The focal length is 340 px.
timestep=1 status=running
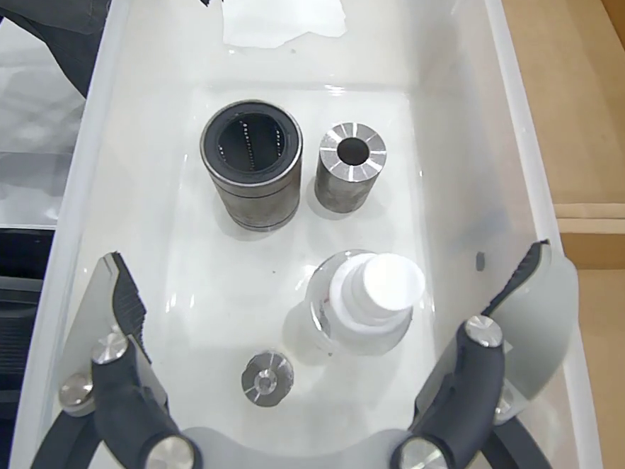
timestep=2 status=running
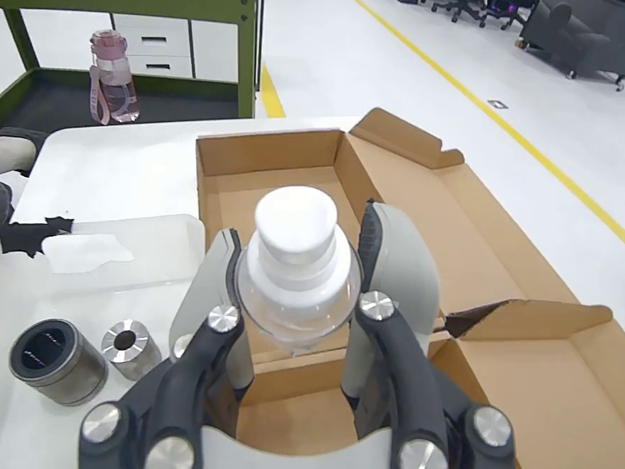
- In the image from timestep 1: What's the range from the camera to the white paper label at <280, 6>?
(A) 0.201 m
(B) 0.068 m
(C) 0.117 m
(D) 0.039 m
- A
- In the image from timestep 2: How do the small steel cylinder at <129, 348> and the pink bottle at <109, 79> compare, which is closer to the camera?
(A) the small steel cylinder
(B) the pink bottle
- A
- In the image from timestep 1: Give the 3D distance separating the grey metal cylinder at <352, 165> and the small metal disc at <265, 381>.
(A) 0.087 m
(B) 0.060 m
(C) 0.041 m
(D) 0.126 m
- D
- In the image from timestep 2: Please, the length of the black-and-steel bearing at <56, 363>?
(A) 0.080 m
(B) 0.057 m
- A
